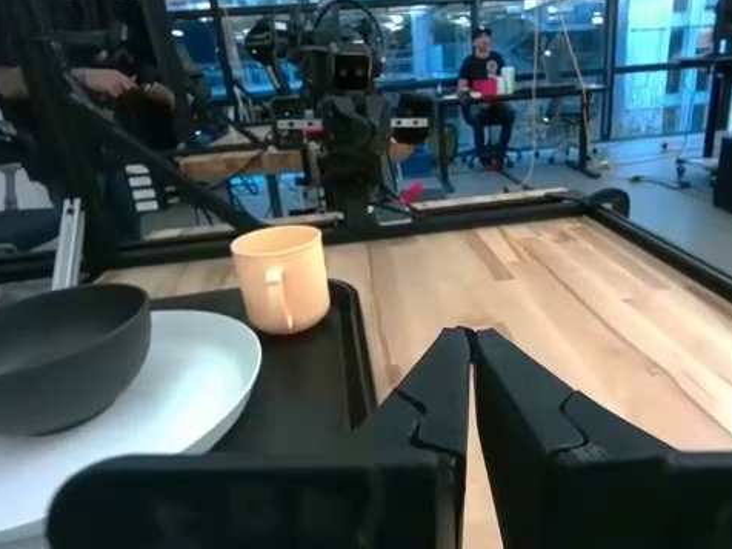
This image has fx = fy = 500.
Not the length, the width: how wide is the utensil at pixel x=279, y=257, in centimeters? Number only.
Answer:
7.9
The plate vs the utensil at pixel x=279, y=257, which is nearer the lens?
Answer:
plate
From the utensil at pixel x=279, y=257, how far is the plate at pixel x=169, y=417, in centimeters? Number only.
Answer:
15.4
